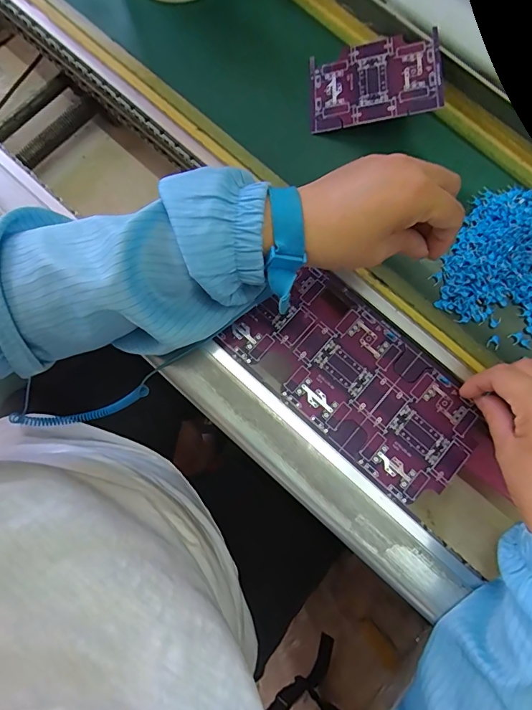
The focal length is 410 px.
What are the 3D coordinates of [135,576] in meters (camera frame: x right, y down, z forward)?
(-0.084, 0.143, 0.268)

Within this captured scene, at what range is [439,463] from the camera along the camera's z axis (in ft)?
1.12

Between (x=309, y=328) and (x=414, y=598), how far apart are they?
0.736ft

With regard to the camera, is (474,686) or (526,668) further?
(474,686)

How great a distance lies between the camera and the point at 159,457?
480 mm

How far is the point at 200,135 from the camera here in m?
0.37

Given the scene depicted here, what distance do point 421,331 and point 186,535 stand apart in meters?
0.27

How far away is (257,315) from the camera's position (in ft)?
1.17

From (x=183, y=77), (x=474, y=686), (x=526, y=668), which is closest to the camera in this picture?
(x=526, y=668)

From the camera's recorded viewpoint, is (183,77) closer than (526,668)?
No

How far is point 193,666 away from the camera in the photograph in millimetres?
262

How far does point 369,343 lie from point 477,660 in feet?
0.76

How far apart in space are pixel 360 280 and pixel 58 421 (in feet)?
1.16

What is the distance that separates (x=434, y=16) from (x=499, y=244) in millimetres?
381

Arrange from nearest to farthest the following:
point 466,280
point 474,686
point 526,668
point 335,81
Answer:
point 526,668
point 474,686
point 466,280
point 335,81

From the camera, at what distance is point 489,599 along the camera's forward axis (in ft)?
1.01

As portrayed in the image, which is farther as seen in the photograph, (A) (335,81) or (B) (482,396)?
(A) (335,81)

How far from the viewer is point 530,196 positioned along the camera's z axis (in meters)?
0.39

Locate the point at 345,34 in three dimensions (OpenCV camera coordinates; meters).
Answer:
(0.080, -0.321, 0.415)

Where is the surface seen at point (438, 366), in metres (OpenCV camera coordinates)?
(0.149, 0.010, 0.358)

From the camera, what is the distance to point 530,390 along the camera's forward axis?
0.28m

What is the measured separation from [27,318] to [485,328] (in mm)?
354

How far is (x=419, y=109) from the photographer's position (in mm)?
362
